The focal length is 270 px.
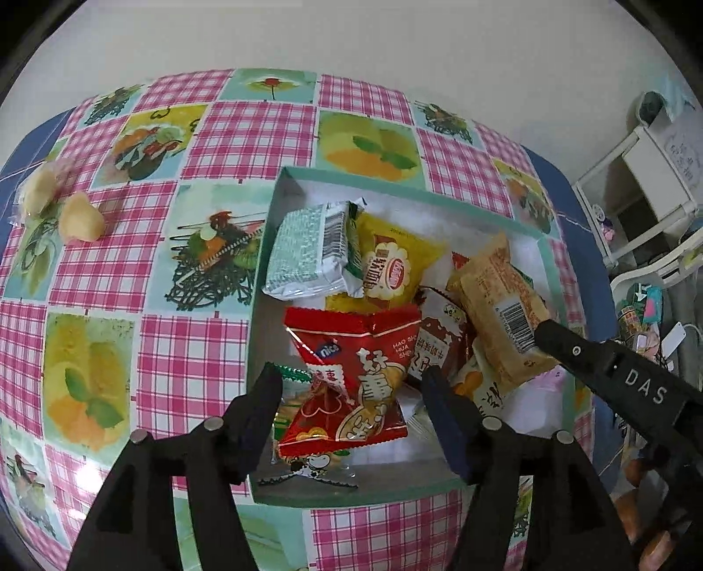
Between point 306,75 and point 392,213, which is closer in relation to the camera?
point 392,213

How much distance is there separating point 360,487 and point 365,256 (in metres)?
0.154

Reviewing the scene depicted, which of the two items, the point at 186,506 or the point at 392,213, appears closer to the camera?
the point at 186,506

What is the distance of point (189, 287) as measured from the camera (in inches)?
6.73

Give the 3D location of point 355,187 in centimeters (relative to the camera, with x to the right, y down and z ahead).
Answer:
(0.4, -9.5, 21.0)

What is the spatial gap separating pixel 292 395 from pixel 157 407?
3.91 inches

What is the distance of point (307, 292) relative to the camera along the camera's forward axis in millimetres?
153

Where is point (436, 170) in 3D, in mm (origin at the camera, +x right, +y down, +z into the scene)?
(97, -147, 265)

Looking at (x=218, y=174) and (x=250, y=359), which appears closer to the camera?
(x=250, y=359)

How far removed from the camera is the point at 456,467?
70 millimetres

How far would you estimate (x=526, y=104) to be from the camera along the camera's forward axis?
0.293 meters

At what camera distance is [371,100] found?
278mm

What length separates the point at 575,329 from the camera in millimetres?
266

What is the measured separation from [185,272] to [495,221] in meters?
0.289

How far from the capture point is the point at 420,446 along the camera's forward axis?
17.4 cm

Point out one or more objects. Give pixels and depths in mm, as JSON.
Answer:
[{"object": "pink-checked fruit-print cloth", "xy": [185, 352], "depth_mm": 157}, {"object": "red snack packet", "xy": [352, 352], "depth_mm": 120}, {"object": "barcode", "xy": [501, 312], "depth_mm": 161}, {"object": "silver-green packet", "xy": [308, 251], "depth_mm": 151}]

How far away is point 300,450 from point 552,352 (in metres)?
0.150

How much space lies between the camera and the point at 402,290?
0.154m
